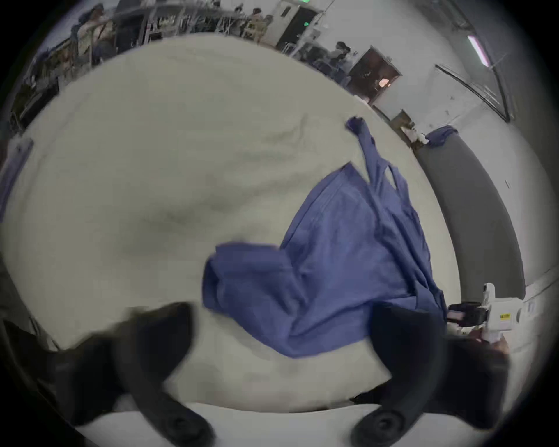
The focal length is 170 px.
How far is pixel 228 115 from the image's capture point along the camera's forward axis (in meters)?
0.22

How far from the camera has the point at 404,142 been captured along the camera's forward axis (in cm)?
332.2

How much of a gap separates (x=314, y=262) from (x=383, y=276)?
0.15m

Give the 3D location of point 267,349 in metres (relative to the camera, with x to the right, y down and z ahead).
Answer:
(-0.013, 0.125, 0.135)

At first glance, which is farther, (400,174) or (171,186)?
(400,174)

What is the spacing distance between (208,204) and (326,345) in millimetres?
205

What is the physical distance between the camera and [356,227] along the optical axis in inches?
9.73

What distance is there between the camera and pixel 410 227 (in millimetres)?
337

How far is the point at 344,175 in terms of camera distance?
0.29 meters

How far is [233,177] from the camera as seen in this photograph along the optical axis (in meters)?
0.18

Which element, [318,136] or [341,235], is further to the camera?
[318,136]

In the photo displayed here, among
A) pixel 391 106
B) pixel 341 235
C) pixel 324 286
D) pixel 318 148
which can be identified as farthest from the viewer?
pixel 391 106

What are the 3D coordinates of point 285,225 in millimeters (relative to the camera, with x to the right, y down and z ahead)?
(6, 2, 191)

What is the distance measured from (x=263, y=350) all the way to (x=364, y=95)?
8.11 m

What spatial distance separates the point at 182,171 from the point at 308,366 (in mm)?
260

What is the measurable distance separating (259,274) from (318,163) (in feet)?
0.68

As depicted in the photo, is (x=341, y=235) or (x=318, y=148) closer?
(x=341, y=235)

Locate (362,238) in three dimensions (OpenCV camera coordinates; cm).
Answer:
(13.6, 2.4, 25.0)

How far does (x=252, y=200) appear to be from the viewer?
185 millimetres

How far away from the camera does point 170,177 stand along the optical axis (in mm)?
151

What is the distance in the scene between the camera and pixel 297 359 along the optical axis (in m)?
0.14

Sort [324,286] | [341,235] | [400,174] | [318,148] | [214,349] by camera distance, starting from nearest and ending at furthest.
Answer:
[214,349], [324,286], [341,235], [318,148], [400,174]

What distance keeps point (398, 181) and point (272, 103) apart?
0.44 m
